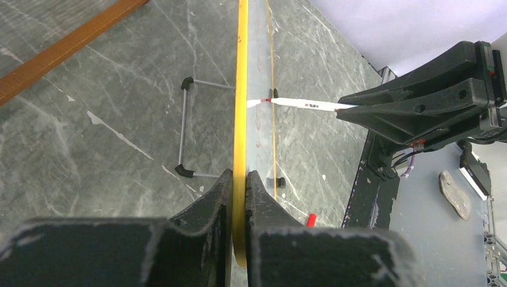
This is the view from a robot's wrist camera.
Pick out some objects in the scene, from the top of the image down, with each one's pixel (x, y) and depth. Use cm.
brown wooden plank: [28, 73]; 29.4 cm
gray metal frame: [182, 171]; 35.7 cm

